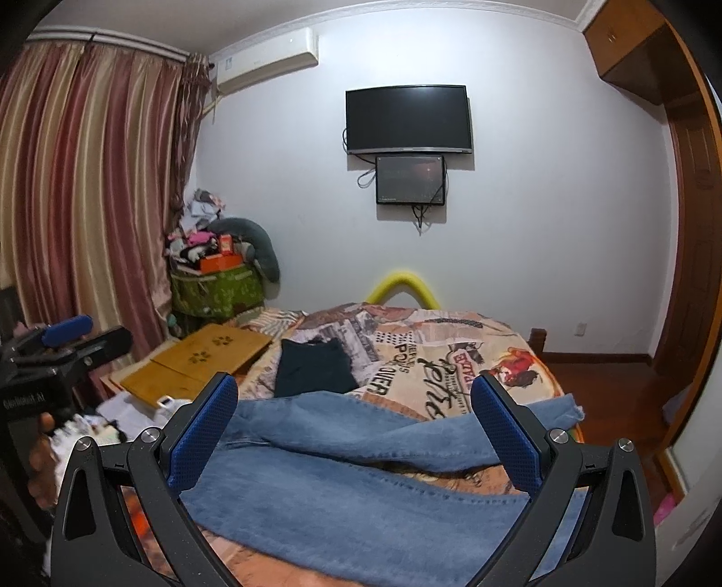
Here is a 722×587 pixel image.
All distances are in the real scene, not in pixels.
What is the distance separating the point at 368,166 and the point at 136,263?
160.6 centimetres

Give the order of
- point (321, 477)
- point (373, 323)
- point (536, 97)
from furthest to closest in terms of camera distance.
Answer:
point (536, 97) > point (373, 323) > point (321, 477)

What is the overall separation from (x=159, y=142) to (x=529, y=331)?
2.947 meters

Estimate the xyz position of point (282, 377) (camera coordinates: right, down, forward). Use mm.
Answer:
(-182, 202, 700)

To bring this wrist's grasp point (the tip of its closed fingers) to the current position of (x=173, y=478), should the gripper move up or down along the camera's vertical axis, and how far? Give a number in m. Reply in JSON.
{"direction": "down", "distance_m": 0.017}

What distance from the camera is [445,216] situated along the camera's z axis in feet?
5.007

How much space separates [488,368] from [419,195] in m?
1.105

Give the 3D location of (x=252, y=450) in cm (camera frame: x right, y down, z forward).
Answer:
(-16.0, 24.0, 37.9)

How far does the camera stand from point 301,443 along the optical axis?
38.9cm

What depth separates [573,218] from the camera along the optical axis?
126.5 centimetres

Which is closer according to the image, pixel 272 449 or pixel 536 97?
pixel 272 449

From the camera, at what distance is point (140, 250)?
1.449 metres

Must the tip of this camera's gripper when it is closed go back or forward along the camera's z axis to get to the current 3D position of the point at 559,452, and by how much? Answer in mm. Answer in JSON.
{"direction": "back", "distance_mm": 72}

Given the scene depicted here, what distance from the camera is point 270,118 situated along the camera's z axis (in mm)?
1634

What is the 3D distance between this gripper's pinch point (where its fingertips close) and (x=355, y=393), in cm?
44.0

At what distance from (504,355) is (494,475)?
16.12 inches

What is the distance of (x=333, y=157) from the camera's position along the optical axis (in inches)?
63.39

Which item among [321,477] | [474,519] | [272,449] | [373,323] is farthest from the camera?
[373,323]

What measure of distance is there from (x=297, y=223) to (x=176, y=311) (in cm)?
110.0

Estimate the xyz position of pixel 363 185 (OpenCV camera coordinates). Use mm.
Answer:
(72, -699, 1611)

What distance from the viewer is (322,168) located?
1.648 m

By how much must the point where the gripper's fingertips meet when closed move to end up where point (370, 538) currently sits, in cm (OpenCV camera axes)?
(2.0, 22.8, 9.6)

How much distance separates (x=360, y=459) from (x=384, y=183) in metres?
1.459

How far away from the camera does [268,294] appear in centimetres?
203.3

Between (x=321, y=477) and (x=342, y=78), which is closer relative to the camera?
(x=321, y=477)

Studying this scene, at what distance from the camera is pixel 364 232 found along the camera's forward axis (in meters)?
1.695

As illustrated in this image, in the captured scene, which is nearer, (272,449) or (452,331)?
(272,449)
